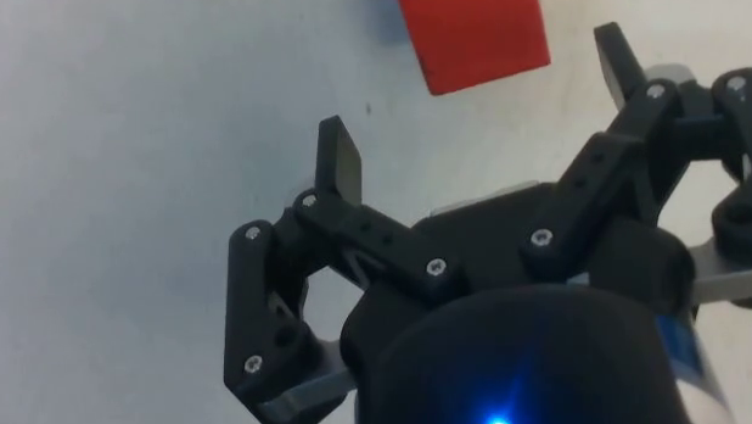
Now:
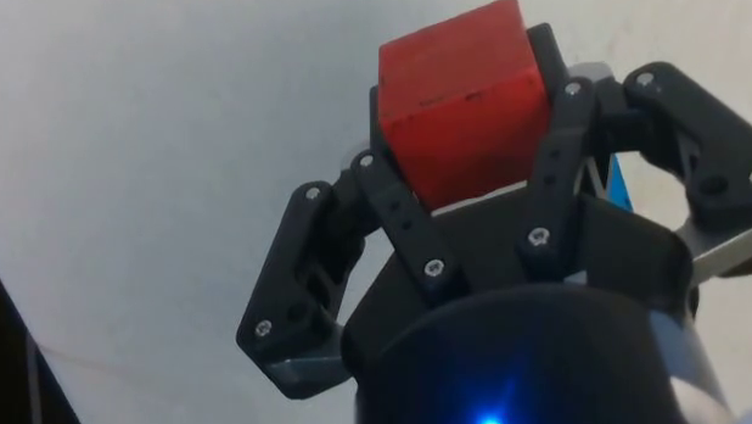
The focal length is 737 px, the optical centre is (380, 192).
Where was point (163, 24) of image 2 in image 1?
[139, 190]
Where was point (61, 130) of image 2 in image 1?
[29, 279]
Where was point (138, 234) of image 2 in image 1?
[108, 365]
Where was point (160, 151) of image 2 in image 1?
[132, 296]
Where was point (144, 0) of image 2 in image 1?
[118, 169]
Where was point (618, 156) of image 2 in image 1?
hidden
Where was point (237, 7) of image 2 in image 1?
[217, 176]
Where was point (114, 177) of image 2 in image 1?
[85, 318]
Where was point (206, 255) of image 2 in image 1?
[179, 382]
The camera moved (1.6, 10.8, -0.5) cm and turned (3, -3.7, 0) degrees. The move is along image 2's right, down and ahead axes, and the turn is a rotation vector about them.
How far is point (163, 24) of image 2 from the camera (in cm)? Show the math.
Same point in image 1: (139, 190)
Lens distortion: small
With the camera's turn undone = (139, 190) rotated by (-3, 3.7, 0) degrees = (190, 228)
Shift in y = 228 - 24 = 204 px
Pixels from centre = 228 - 192 = 36 px
Depth = (focal length * move down - pixels from centre * move ahead) / shift = (737 * 10.8 - 36 * (-0.5)) / 204 = (7959.6 - (-18)) / 204 = 7977.6 / 204 = 39.1 cm
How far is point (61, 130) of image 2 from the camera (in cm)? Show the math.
Same point in image 1: (29, 279)
Lens distortion: small
With the camera's turn undone = (29, 279) rotated by (-3, 3.7, 0) degrees = (83, 315)
Shift in y = 315 - 130 = 185 px
Pixels from centre = 315 - 192 = 123 px
Depth = (focal length * move down - pixels from centre * move ahead) / shift = (737 * 10.8 - 123 * (-0.5)) / 185 = (7959.6 - (-61.5)) / 185 = 8021.1 / 185 = 43.4 cm
